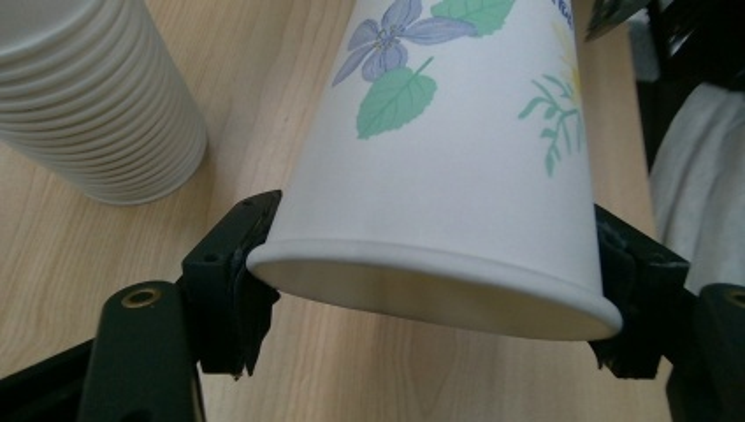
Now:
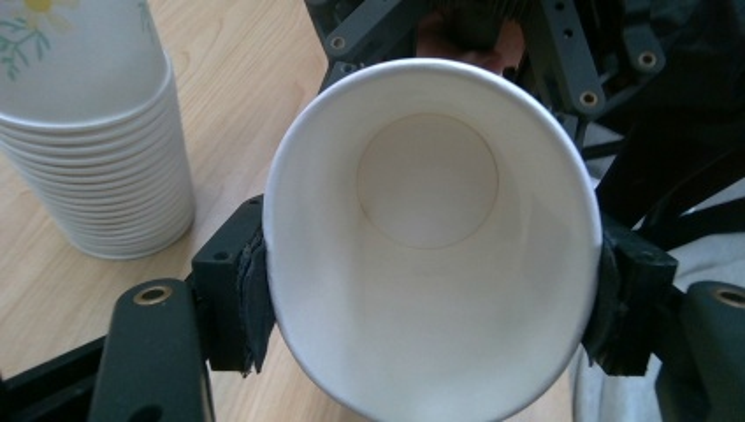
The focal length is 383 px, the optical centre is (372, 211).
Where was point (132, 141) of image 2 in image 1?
[95, 59]
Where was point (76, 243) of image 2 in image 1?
[89, 194]
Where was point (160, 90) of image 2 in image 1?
out of view
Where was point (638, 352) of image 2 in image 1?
on the gripper
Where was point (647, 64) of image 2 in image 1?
moved
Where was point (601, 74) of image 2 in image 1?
moved
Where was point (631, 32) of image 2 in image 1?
moved
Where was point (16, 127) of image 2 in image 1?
out of view
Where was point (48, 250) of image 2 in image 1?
[64, 206]
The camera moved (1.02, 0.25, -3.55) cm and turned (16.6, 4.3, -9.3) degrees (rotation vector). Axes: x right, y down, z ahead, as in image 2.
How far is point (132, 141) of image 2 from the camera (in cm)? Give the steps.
Match in image 1: (95, 59)
Lens distortion: small
Without the rotation = (95, 59) rotated by (-16.6, -4.3, 9.3) degrees = (94, 130)
Parallax in x = 94 - 132 = -38 px
Pixels from centre = 94 - 372 = -278 px
Depth = (focal length * move right - pixels from centre * move ahead) / parallax = (383 * 1.02 - (-278) * (-3.55)) / (-38) = (390.66 - 986.9) / (-38) = -596.24 / (-38) = 15.7 cm
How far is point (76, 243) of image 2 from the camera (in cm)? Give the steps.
Match in image 1: (89, 194)
Lens distortion: small
Without the rotation = (89, 194) rotated by (-16.6, -4.3, 9.3) degrees = (36, 256)
Parallax in x = 36 - 76 = -40 px
Pixels from centre = 36 - 372 = -336 px
Depth = (focal length * move right - pixels from centre * move ahead) / parallax = (383 * 1.02 - (-336) * (-3.55)) / (-40) = (390.66 - 1192.8) / (-40) = -802.14 / (-40) = 20.1 cm
